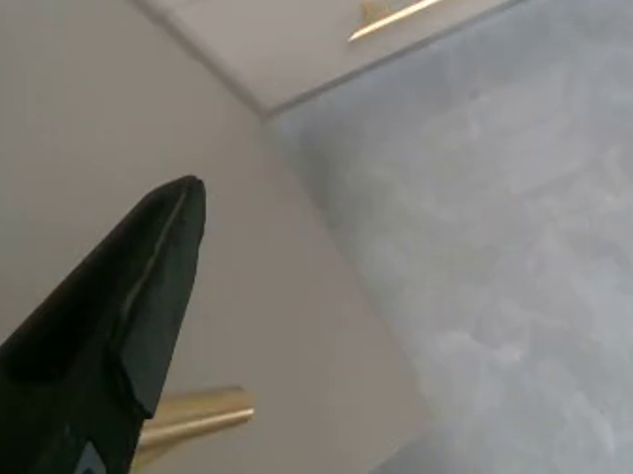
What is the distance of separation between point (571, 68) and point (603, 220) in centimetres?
19.8

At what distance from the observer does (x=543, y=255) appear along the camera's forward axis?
696 mm

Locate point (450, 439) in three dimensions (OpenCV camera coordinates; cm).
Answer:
(15.4, 23.1, 69.7)

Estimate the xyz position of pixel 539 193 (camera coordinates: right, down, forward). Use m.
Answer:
(0.268, -0.052, 0.712)

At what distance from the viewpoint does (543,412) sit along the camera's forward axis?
665 mm

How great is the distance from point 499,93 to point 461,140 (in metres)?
0.08

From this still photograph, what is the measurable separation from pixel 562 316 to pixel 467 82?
0.32 metres

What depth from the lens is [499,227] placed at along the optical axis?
28.38 inches

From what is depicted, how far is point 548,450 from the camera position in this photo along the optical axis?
0.66 meters

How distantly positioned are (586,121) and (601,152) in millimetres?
43

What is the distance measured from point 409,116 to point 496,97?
0.375 ft

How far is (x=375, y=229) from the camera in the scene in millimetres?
778

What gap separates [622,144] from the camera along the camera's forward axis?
0.69 metres

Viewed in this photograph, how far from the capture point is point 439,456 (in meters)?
0.70

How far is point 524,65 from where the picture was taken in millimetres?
751

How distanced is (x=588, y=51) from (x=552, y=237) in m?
0.24

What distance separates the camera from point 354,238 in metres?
0.79

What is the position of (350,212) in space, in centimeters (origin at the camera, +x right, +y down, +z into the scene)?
(4.6, -3.2, 79.5)
